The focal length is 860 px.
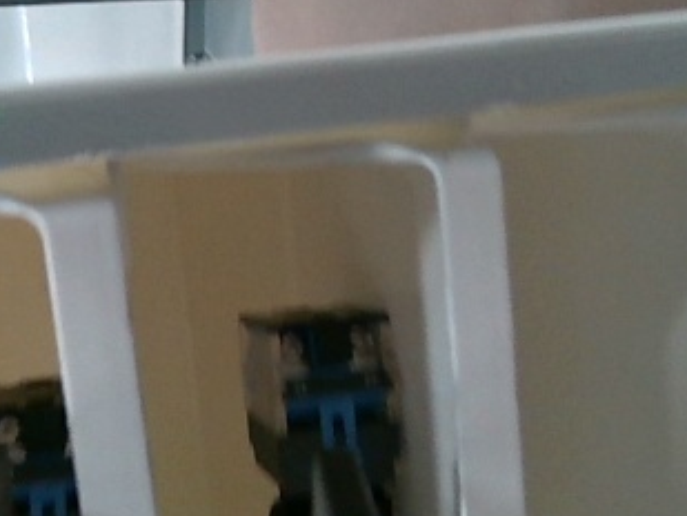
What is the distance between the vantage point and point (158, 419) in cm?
21.8

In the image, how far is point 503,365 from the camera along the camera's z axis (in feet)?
0.533

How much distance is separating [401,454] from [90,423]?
8.9cm

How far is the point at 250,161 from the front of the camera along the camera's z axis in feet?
0.491

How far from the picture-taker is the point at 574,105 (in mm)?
157

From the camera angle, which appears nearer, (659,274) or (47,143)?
(47,143)

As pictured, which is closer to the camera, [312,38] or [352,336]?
[352,336]

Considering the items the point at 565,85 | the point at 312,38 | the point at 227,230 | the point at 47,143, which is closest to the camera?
the point at 47,143

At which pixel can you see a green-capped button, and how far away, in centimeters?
(292,461), 20.5 centimeters

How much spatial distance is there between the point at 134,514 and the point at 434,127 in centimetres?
8.2

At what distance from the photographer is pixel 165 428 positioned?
0.721ft

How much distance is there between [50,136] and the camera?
0.396 ft

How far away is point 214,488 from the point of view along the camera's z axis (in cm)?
22.4

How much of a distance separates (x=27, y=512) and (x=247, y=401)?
5.9 cm

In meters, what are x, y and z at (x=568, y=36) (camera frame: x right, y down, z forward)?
(0.037, -0.037, 0.147)

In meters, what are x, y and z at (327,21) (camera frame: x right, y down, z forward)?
(-0.009, -0.129, 0.467)

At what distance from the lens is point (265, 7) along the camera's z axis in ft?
1.870

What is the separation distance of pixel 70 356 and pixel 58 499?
75mm
